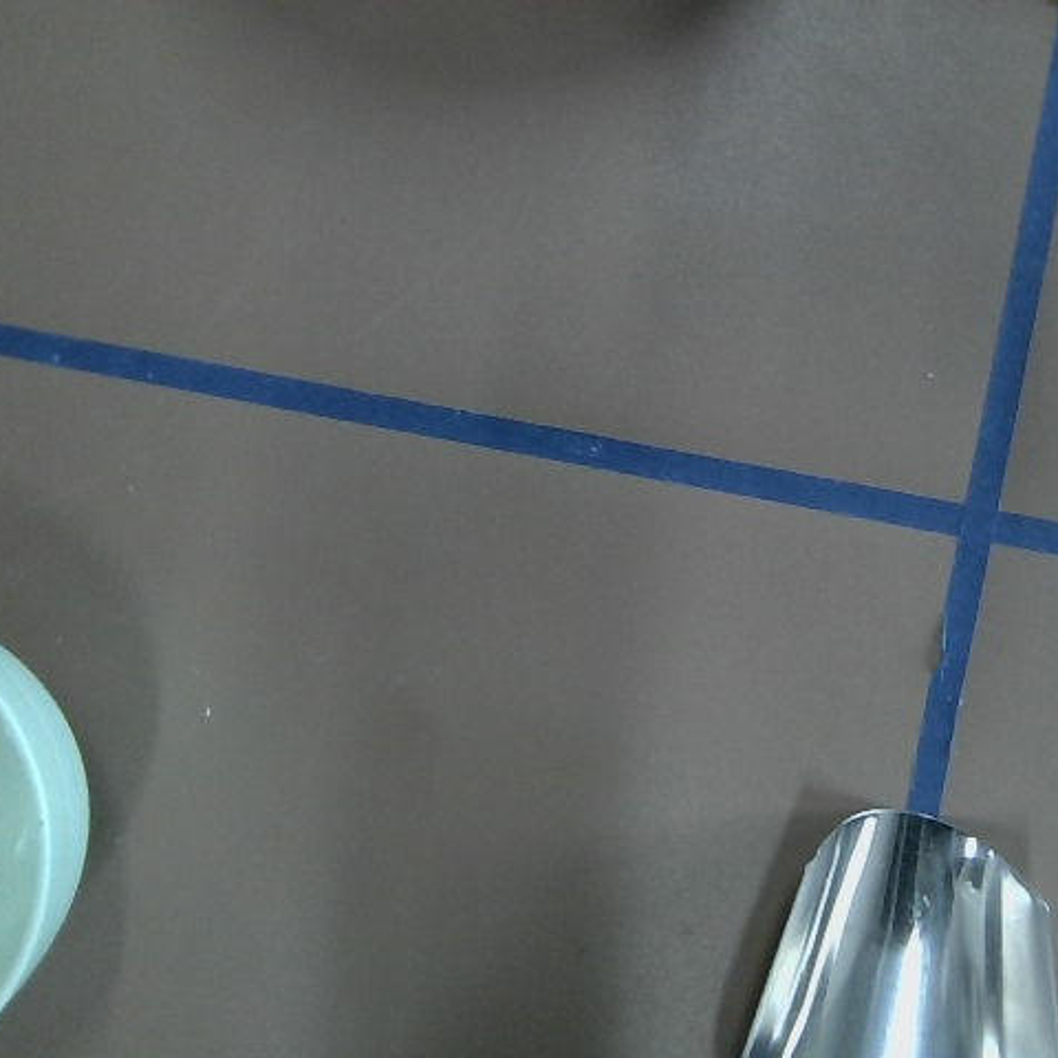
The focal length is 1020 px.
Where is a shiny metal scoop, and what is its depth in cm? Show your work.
Location: (915, 942)
Edge pixels: (783, 934), (1050, 934)
Span in the image = 1050 − 783 = 267 px
True span ≈ 7.8 cm
Distance = focal length × true span ÷ span in the image = 1020 × 7.8 ÷ 267 = 29.8 cm
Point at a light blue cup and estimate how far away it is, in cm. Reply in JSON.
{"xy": [20, 814], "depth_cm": 30.4}
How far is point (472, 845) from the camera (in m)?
0.31
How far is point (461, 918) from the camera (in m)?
0.31
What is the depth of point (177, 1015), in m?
0.31
